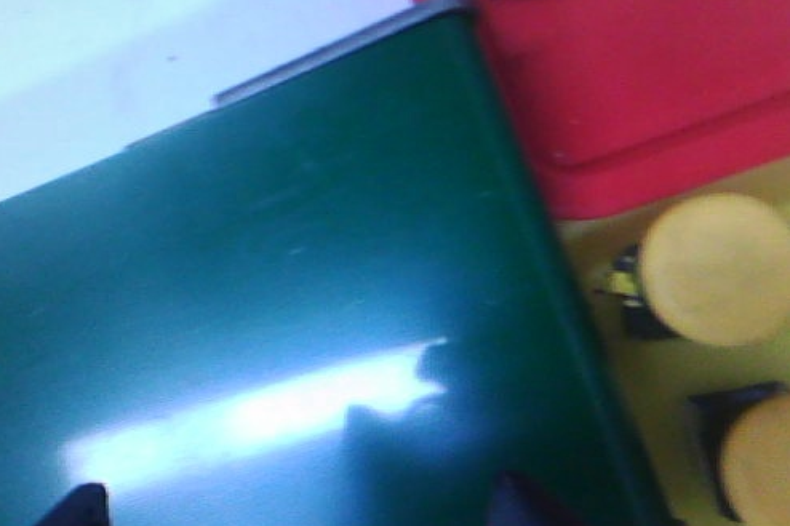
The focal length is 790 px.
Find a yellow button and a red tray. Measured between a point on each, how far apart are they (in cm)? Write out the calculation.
Yellow button: pixel (722, 261), depth ≈ 19.4 cm
Red tray: pixel (658, 77), depth ≈ 27.0 cm
Gap across the image ≈ 7.1 cm
Depth gap = 27.0 - 19.4 = 7.6 cm
Total distance = sqrt(gap across the image^2 + depth gap^2) = sqrt(7.1^2 + 7.6^2) = 10.4 cm
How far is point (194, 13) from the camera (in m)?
0.318
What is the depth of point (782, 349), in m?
0.257
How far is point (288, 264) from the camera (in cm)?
22.8
